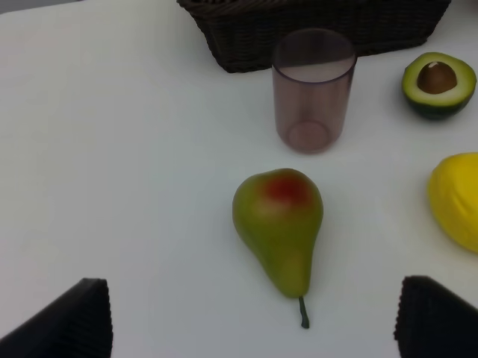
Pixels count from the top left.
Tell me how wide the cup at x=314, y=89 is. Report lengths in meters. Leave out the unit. 0.066
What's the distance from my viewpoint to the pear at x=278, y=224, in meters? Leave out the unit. 0.333
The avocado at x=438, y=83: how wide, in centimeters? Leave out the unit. 6.3
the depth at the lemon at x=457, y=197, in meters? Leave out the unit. 0.343
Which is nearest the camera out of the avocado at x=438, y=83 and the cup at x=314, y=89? cup
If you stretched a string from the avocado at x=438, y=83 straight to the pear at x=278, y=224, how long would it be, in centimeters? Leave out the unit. 21.2
